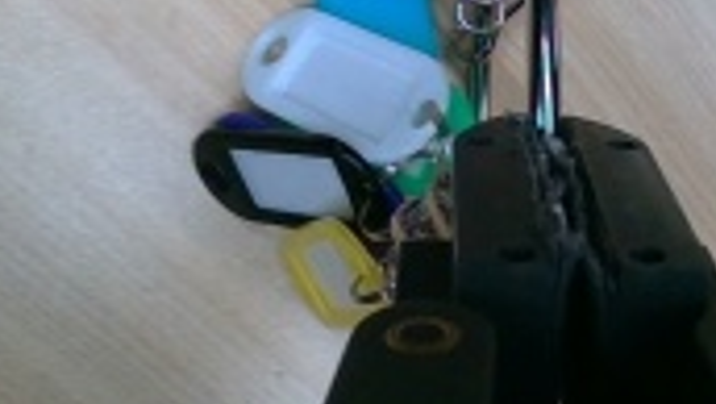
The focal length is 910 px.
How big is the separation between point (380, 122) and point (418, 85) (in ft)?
0.034

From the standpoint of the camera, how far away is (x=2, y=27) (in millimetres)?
181

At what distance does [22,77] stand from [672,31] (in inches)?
5.17

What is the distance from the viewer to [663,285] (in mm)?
78

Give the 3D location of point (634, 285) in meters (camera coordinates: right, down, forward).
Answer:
(0.025, 0.007, 0.078)

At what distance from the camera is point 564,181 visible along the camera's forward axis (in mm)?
108

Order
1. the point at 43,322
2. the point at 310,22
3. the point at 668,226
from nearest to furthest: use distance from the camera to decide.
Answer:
the point at 668,226
the point at 310,22
the point at 43,322

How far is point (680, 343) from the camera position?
0.255 ft

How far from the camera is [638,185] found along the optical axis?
97mm

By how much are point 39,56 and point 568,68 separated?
105 millimetres

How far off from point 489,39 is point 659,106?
43mm

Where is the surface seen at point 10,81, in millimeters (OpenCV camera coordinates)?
(-66, -24, 184)

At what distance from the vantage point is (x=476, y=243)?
0.086m

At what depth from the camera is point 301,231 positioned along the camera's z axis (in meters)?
0.187

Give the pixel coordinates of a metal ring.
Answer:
(543,18)

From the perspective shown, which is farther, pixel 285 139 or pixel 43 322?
pixel 43 322

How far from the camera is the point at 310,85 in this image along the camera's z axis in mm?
174

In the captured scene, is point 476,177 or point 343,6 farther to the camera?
point 343,6
